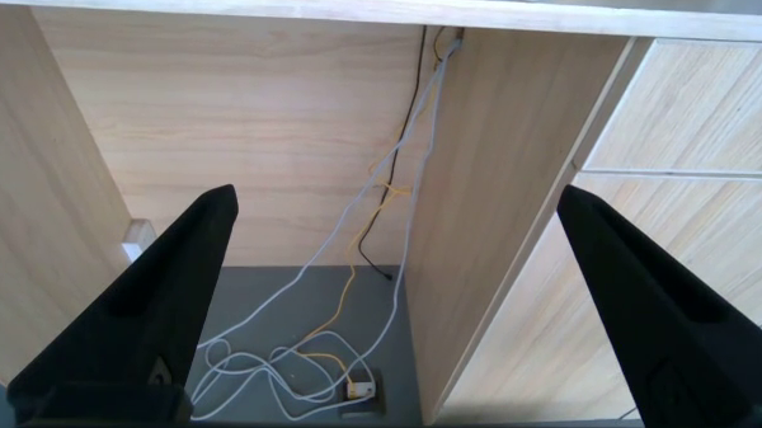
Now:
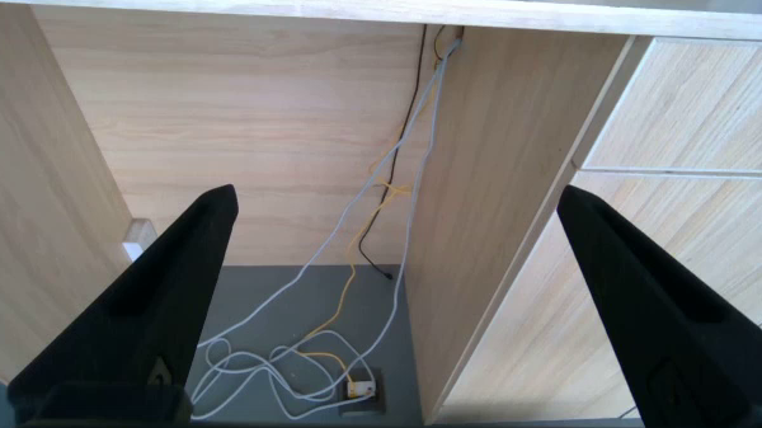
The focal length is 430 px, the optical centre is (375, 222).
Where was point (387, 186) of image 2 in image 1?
[387, 186]
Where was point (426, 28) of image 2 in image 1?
[425, 29]
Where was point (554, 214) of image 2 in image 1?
[554, 214]
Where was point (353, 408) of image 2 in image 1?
[353, 409]
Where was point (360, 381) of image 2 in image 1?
[359, 382]
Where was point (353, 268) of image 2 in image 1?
[353, 269]
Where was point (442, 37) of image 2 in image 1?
[442, 38]
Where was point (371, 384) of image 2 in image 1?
[371, 385]
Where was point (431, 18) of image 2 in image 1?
[431, 19]
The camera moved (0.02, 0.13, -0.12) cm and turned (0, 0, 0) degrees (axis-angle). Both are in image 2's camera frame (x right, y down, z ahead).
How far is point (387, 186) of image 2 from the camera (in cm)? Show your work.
Same point in image 1: (387, 186)
Lens distortion: small
With the camera's turn undone = (387, 186) rotated by (0, 0, 0) degrees = (387, 186)
Shift in x = 387 - 387 = 0 px, too small to triangulate
Estimated depth ≈ 105.4 cm
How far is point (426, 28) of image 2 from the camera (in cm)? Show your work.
Same point in image 1: (425, 29)
Lens distortion: small
With the camera's turn undone = (425, 29) rotated by (0, 0, 0) degrees = (425, 29)
Shift in x = 425 - 426 = -1 px, too small to triangulate
Estimated depth ≈ 78.3 cm
